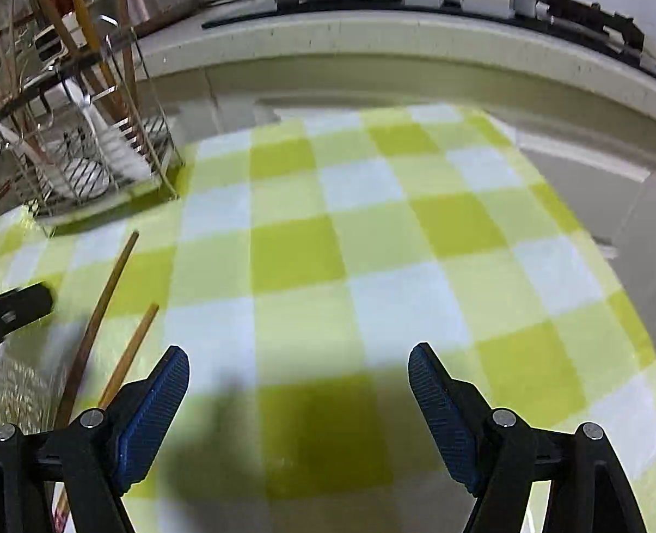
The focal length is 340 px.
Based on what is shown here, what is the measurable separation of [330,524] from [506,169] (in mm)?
285

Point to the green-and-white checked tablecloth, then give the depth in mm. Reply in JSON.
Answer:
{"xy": [353, 259], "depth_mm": 205}

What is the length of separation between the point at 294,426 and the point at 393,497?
5.8 centimetres

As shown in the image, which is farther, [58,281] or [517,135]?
[517,135]

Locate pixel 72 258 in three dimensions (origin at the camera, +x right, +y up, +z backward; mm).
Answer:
(-223, 7, -233)

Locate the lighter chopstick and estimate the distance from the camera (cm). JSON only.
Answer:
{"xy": [133, 346], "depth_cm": 17.5}

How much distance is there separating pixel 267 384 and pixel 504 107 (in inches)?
15.09

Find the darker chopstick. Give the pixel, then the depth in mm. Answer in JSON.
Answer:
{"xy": [103, 302], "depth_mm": 198}

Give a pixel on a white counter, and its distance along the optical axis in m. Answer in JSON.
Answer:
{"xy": [408, 36], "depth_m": 0.277}

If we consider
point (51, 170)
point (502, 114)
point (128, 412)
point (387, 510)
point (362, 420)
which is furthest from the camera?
point (502, 114)

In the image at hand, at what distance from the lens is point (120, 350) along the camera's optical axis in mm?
174

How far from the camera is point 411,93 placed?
35.0cm

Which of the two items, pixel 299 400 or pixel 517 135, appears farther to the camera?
pixel 517 135

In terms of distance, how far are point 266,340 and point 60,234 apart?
25.8 centimetres

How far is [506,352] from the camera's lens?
0.157 metres

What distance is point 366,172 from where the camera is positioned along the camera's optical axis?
26.0cm

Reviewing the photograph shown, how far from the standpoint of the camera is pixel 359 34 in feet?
0.944

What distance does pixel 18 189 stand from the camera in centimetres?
20.5

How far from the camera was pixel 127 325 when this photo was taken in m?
0.186

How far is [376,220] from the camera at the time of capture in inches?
8.86

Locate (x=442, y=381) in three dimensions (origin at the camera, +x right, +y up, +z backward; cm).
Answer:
(3.4, -3.4, -9.1)
